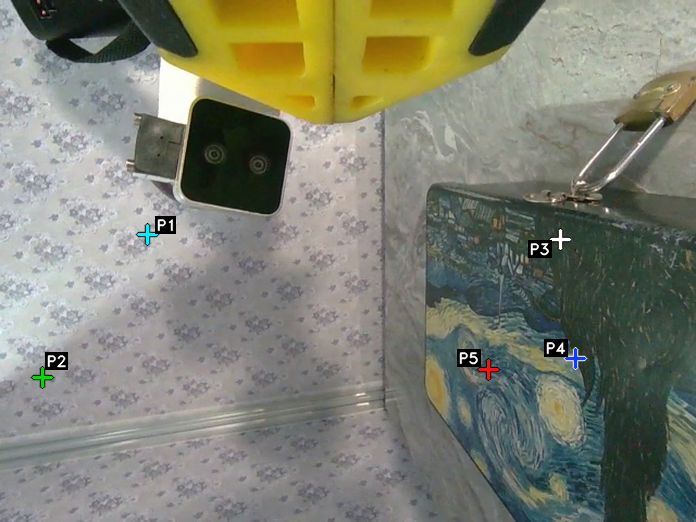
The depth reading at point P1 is 0.73 m.
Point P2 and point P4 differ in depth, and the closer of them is point P4.
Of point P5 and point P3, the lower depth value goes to point P3.
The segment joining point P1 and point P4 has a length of 0.70 m.
